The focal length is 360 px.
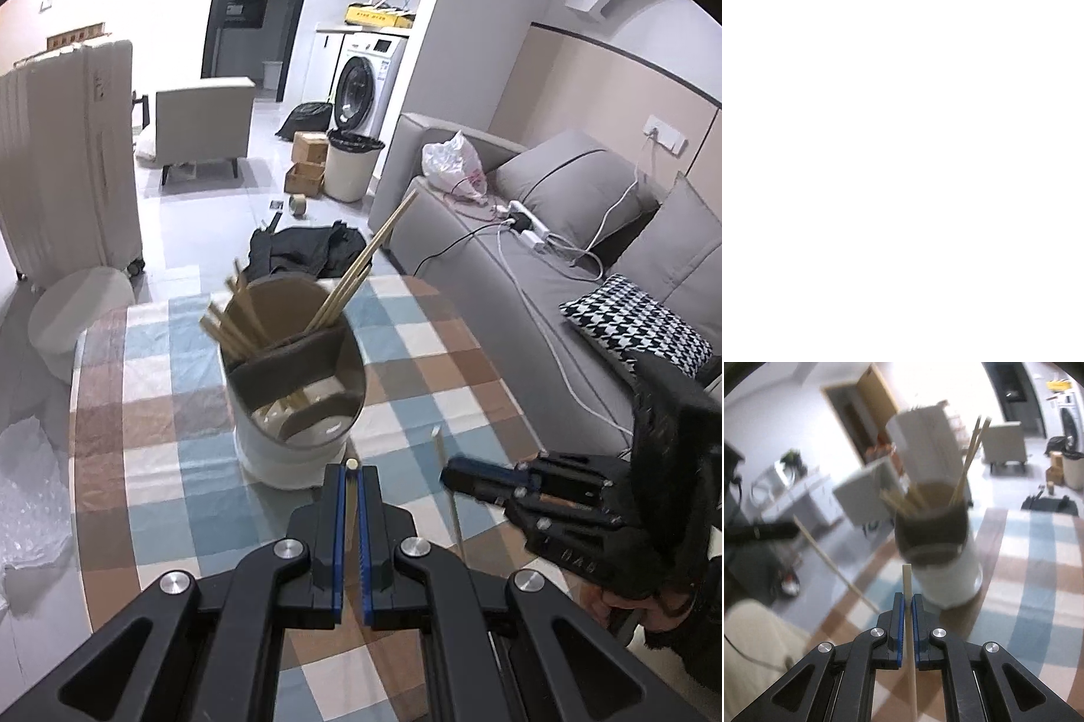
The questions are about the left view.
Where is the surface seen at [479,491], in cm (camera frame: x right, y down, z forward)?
(7.0, 7.5, 19.6)

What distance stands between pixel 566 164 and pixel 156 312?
3.868 ft

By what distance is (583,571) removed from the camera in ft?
0.422

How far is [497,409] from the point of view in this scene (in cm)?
48.8

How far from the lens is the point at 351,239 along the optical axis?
1.125m

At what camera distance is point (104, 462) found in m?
0.306

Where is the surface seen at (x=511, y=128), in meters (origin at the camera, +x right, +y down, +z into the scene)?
(0.741, -1.153, 1.406)

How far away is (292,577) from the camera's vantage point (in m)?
0.070

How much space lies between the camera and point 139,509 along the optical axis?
0.290 metres

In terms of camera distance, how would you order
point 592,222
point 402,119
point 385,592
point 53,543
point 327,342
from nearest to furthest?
point 385,592 → point 327,342 → point 53,543 → point 592,222 → point 402,119

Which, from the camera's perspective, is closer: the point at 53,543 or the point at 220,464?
the point at 220,464

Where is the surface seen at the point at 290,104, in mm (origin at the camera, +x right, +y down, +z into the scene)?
(-589, -2293, 2602)

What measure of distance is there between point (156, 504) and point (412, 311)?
453 millimetres

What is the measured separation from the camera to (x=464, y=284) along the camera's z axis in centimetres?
90.2

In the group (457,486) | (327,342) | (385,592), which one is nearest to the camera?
(385,592)

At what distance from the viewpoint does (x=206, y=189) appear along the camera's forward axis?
4.609ft

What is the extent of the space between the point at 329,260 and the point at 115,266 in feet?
2.086

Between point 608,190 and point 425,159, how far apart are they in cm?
57.6

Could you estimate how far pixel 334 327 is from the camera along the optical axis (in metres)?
0.302

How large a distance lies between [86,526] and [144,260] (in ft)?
3.366

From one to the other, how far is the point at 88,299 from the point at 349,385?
69.0cm

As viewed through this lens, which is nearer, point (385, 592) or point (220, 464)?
point (385, 592)
